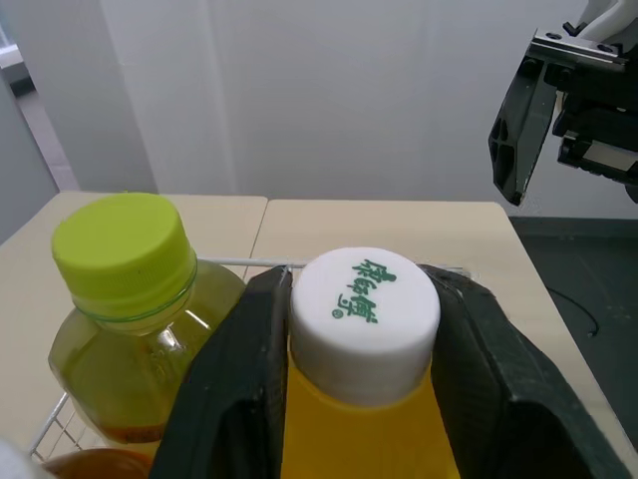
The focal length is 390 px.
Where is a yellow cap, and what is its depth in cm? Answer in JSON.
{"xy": [123, 251], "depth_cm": 9.1}
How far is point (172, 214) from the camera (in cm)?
10.1
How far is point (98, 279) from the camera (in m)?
0.090
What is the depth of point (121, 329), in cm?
10.8
